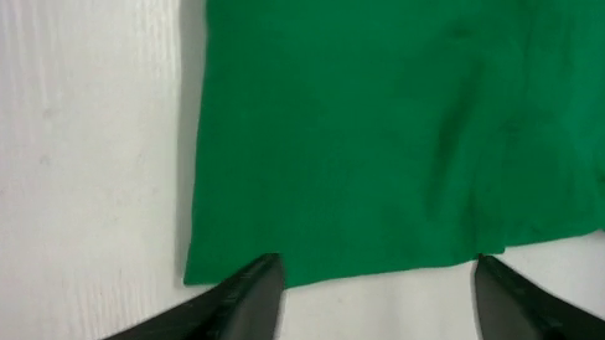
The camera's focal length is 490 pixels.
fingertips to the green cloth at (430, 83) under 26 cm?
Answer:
yep
